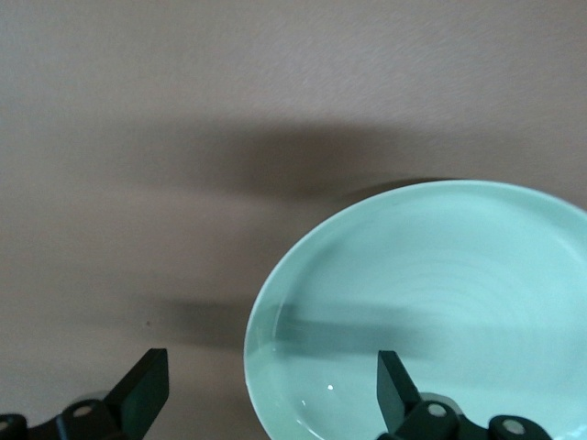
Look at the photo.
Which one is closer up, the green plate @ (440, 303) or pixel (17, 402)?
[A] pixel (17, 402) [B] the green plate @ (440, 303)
B
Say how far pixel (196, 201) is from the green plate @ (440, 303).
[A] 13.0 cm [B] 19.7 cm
A
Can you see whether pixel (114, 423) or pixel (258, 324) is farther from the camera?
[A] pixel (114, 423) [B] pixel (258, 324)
B
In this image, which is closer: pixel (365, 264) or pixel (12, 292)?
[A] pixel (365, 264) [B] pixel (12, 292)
A
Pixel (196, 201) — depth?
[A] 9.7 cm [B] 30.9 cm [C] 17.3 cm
C
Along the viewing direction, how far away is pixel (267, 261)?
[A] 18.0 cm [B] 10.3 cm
A
